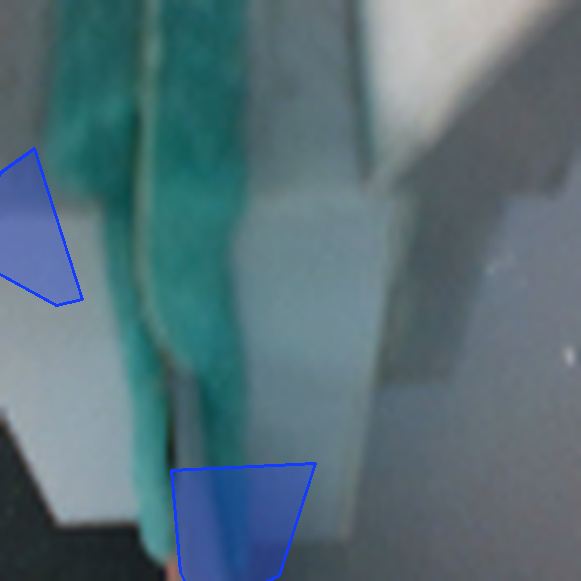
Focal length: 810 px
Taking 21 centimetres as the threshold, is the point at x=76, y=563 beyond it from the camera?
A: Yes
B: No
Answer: B: No
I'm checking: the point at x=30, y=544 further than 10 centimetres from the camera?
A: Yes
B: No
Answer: A: Yes
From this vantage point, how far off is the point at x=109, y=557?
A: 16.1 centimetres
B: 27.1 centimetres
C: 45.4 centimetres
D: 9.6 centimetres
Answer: A: 16.1 centimetres
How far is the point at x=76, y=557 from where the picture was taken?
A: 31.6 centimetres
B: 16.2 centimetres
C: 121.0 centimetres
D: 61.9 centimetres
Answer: B: 16.2 centimetres
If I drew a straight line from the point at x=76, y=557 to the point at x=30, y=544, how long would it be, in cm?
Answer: 1.0 centimetres
